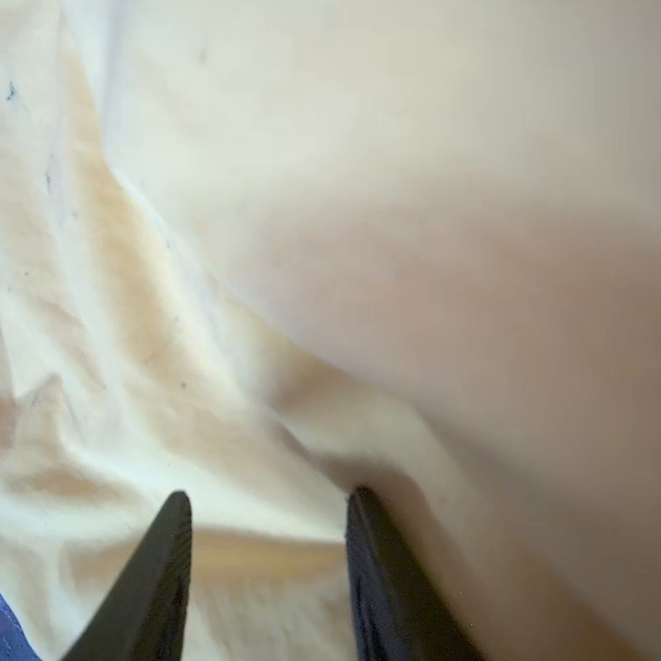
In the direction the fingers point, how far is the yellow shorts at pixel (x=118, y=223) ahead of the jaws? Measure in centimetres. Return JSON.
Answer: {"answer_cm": 5}
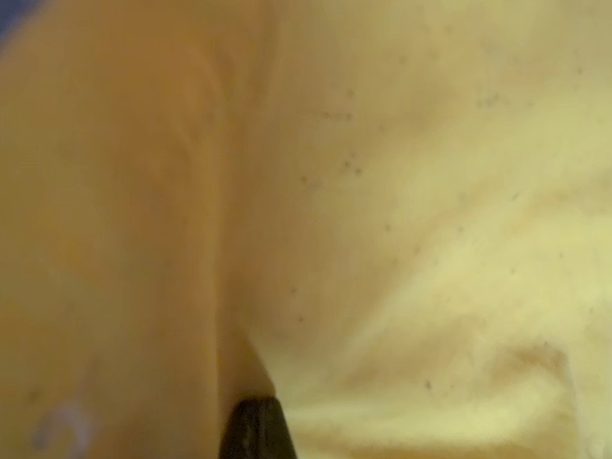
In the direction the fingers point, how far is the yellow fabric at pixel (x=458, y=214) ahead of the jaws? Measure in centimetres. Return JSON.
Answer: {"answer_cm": 2}
